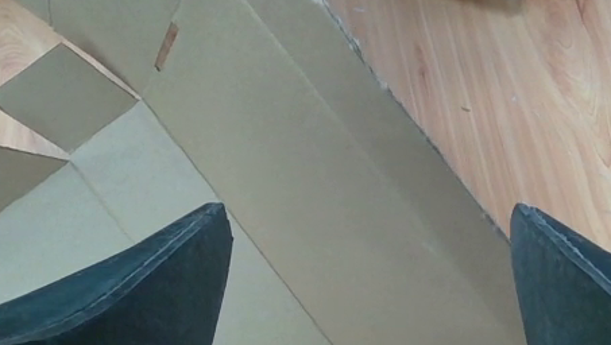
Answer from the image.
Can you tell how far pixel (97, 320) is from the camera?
8.4 cm
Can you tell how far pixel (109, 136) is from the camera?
37.6 cm
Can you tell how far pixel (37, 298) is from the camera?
9.4 cm
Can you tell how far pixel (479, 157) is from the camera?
39.0 cm
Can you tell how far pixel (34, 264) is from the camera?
38.0 cm
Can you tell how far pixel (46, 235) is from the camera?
37.8 cm
